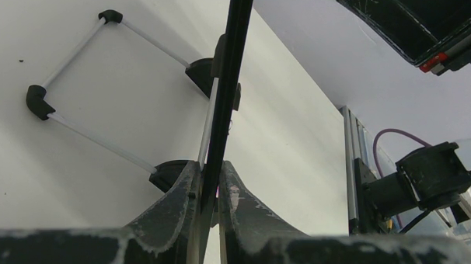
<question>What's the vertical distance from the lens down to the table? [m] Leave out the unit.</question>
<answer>0.193</answer>
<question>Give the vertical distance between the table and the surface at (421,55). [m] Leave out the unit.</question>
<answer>0.192</answer>
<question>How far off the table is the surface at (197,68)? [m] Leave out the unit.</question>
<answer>0.020</answer>
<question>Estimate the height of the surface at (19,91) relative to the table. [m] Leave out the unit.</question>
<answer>0.000</answer>
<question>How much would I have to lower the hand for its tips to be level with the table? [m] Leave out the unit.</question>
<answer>0.103</answer>
